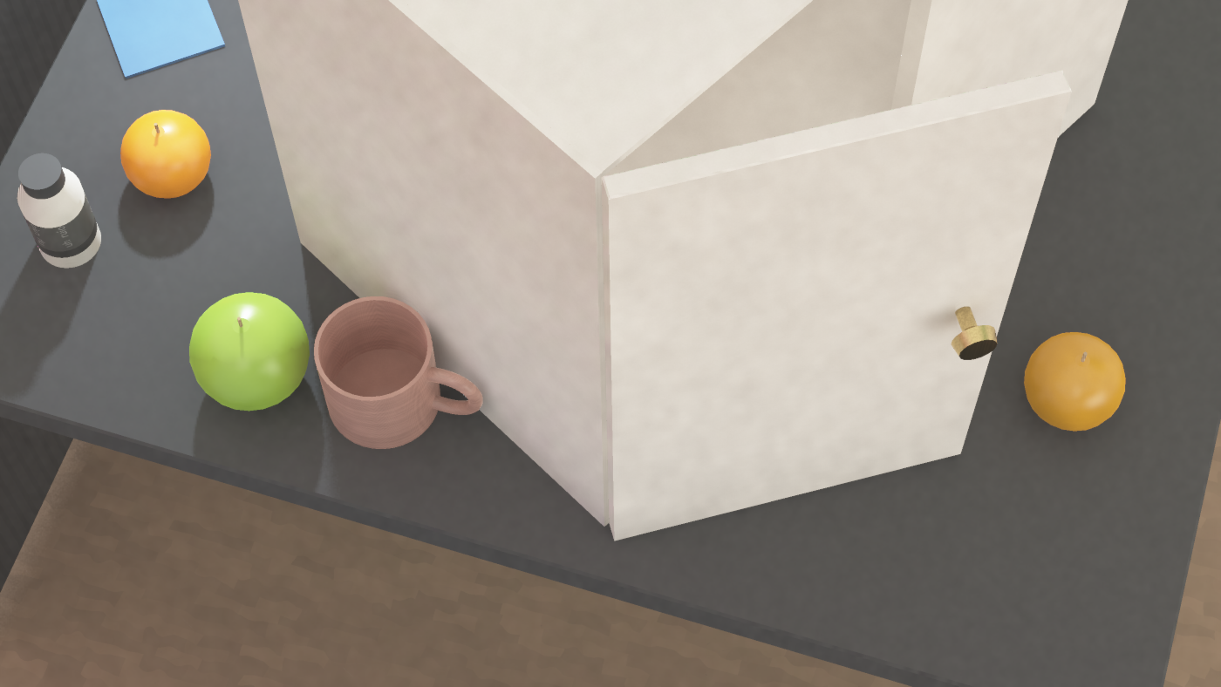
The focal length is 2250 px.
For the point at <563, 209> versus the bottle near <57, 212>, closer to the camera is the point at <563, 209>.
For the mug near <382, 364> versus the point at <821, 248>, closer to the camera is the point at <821, 248>.
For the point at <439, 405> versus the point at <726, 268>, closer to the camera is the point at <726, 268>.
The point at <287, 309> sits 1.6m from the camera.
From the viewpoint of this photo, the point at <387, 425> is 1.5m away.
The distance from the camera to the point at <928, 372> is 1.4m.
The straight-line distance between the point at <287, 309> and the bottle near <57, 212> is 0.2m.
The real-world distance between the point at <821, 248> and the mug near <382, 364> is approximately 0.5m.
